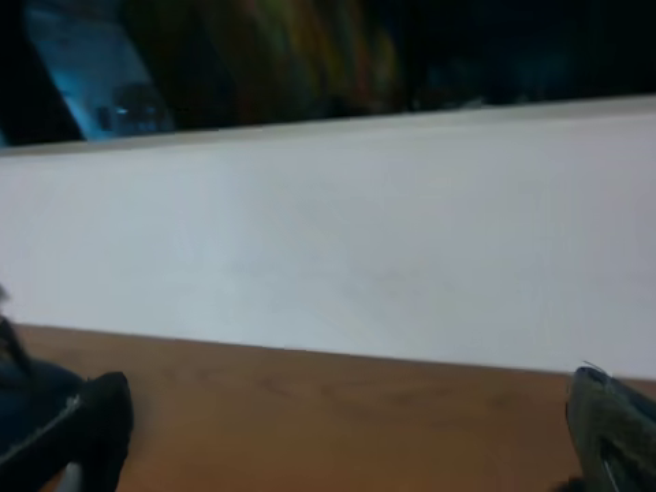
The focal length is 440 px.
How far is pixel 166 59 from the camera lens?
0.774 m

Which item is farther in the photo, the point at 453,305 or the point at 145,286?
the point at 145,286

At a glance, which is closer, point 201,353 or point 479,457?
point 479,457

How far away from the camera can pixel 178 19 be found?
0.748 metres

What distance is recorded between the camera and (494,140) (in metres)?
0.568

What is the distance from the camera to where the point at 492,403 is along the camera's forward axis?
0.575 metres

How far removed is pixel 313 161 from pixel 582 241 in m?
0.386

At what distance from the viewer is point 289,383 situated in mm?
678

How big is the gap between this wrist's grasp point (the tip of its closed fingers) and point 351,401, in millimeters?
552

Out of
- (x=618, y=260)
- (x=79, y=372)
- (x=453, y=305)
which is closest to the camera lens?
(x=618, y=260)

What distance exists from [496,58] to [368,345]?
463 mm

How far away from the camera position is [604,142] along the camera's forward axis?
525mm

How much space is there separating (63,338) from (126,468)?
493 millimetres

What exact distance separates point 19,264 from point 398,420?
33.93 inches

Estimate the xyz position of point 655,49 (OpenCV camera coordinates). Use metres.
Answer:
(0.406, -0.243, 0.527)

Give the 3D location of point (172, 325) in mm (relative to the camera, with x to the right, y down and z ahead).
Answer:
(-291, 151, 848)

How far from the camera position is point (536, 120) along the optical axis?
54.6 cm

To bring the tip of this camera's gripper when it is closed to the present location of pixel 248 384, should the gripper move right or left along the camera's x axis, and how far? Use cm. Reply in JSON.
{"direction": "left", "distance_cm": 12.5}

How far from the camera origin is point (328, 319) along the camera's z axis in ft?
2.379

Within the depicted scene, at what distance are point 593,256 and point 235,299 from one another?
0.558m

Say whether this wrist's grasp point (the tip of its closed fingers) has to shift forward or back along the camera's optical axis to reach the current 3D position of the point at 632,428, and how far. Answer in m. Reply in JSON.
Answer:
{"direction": "back", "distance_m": 0.024}

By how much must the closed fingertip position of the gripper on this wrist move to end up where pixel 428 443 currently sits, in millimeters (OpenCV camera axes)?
(116, 199, 425)

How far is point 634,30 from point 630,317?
0.365 metres

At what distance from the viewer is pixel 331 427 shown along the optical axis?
569 mm

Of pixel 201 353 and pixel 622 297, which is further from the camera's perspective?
pixel 201 353

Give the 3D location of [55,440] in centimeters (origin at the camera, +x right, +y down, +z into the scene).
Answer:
(-4.4, 3.2, 7.4)

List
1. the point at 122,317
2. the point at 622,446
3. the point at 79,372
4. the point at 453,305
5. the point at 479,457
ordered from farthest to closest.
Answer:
the point at 122,317 > the point at 79,372 > the point at 453,305 > the point at 479,457 > the point at 622,446
